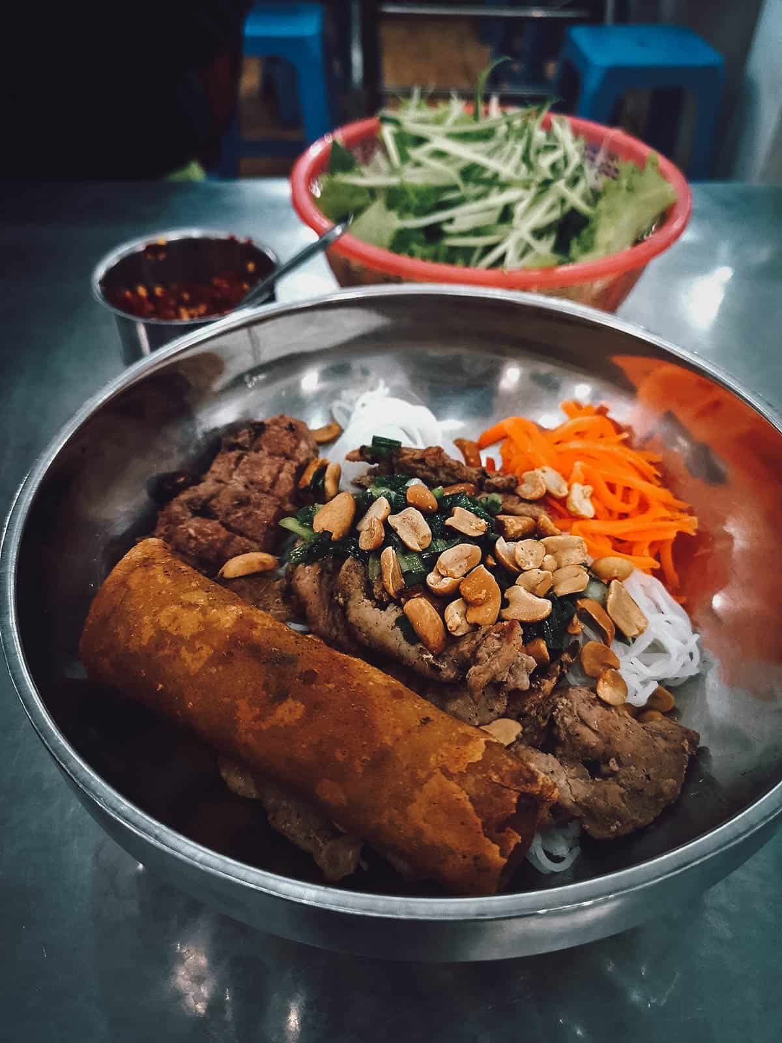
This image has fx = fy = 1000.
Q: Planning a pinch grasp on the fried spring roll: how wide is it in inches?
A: 1.5 inches
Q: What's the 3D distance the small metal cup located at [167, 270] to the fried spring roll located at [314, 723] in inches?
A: 10.0 inches
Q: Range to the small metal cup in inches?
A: 17.3 inches
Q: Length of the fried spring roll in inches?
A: 5.2 inches
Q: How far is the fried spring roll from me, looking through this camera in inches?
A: 10.2 inches
